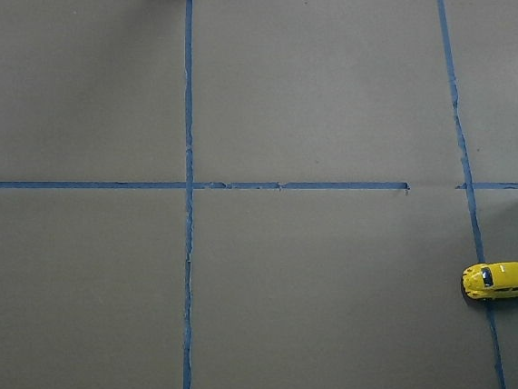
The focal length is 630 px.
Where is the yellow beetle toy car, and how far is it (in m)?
(491, 280), 0.811 m
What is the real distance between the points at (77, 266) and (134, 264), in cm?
7.7
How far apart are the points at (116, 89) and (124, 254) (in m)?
0.27
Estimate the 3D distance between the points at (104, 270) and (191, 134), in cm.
24.0
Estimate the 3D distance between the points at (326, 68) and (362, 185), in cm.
20.4
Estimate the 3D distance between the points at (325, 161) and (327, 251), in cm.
13.8
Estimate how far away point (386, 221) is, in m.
0.89
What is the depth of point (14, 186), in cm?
89.6
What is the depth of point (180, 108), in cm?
94.4
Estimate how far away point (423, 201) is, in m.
0.89
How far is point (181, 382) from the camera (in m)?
0.80
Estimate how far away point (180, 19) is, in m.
0.99
